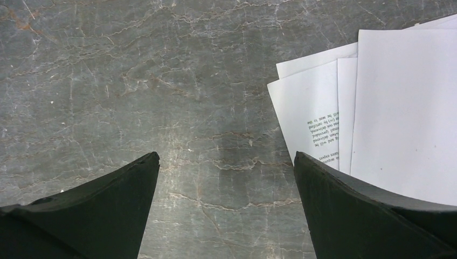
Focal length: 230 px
Operator: Project the fingertip-to-white paper at (303, 95) vector onto the approach axis: how long is it in centimeters? Roughly is fine. Number only.
Robot: 8
Operator: What left-right shift would put the TCP in line with the white paper at (303, 95) in centimeters? Roughly is fine.
Robot: right 7
